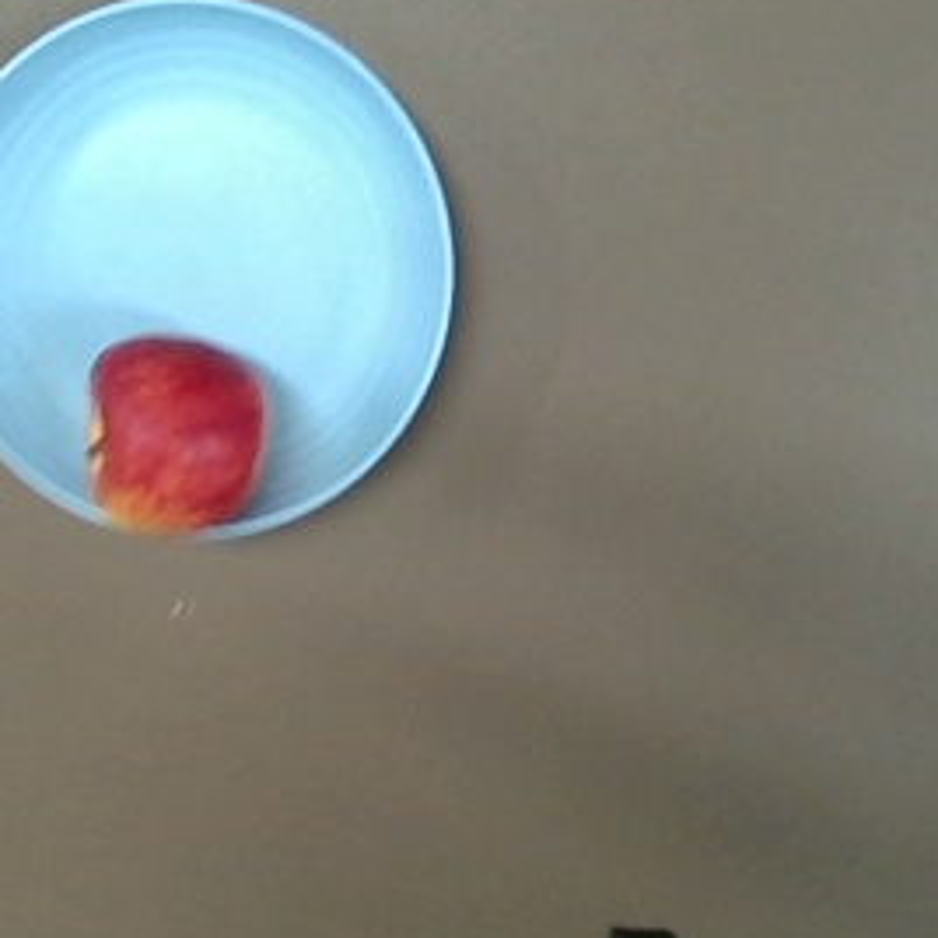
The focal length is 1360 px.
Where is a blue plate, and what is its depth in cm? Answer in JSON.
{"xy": [183, 166], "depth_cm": 51.7}
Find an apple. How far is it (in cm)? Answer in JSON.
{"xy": [176, 442], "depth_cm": 46.9}
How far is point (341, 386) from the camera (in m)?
0.524
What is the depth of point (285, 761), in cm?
56.9
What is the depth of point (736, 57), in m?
0.493
